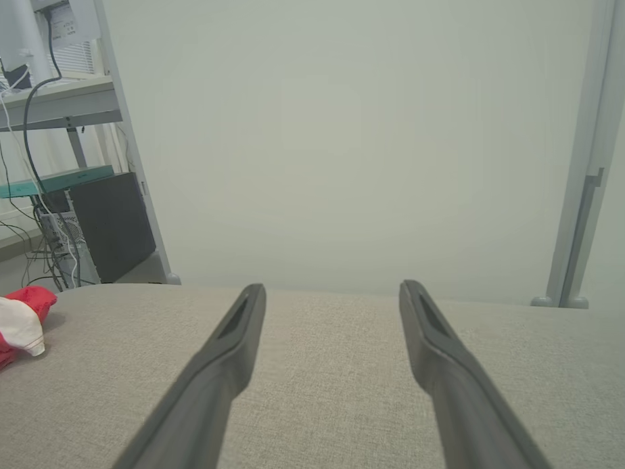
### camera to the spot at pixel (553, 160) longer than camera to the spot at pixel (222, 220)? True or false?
false

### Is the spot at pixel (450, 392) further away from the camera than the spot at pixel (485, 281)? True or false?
false

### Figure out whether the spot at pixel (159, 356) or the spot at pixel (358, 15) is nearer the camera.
spot at pixel (159, 356)

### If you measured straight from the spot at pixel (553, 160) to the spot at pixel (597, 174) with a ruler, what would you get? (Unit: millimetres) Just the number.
78

